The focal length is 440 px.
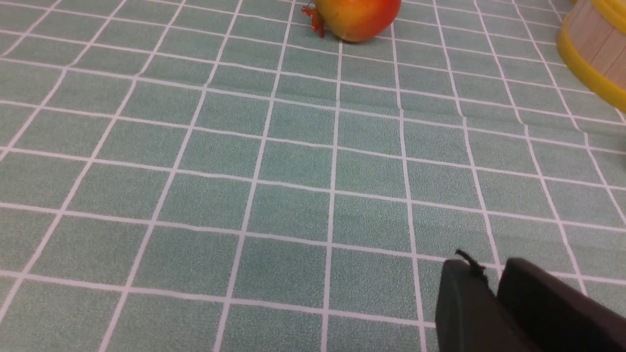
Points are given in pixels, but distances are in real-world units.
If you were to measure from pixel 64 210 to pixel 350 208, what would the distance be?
0.159 meters

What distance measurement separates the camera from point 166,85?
322 millimetres

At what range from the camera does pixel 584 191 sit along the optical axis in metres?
0.309

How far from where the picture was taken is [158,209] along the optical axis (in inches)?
9.73

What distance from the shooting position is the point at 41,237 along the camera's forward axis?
0.226m

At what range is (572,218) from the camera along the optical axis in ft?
0.949

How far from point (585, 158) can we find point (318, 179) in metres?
0.210

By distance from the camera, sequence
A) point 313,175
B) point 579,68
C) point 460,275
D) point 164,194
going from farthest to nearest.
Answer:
1. point 579,68
2. point 313,175
3. point 164,194
4. point 460,275

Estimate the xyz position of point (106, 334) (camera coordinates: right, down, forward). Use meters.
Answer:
(-0.093, 0.068, 0.198)

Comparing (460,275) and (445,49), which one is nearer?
(460,275)

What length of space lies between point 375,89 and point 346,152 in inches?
3.28

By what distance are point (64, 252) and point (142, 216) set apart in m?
0.040

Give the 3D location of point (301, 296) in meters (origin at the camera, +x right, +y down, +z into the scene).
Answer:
(-0.007, 0.058, 0.224)

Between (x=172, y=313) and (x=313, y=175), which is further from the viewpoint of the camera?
(x=313, y=175)

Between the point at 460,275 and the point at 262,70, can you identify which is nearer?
the point at 460,275

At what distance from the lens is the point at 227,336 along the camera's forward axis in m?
0.205

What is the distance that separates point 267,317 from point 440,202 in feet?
0.442

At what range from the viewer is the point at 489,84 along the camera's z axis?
38.7 centimetres

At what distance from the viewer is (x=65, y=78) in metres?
0.312

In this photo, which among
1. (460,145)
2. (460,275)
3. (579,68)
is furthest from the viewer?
(579,68)

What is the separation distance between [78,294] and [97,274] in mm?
12

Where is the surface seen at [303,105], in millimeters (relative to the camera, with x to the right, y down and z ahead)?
(-9, -57, 330)

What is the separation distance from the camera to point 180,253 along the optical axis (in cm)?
23.1
